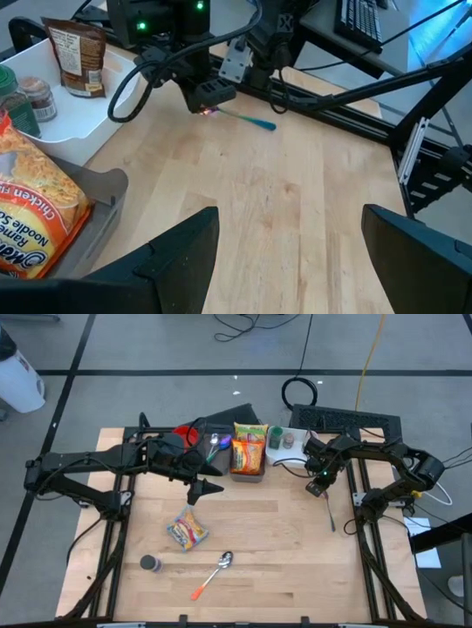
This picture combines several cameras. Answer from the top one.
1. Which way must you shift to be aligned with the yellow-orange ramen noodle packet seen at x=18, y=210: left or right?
Left
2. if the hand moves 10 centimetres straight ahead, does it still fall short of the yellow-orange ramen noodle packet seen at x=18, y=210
Yes
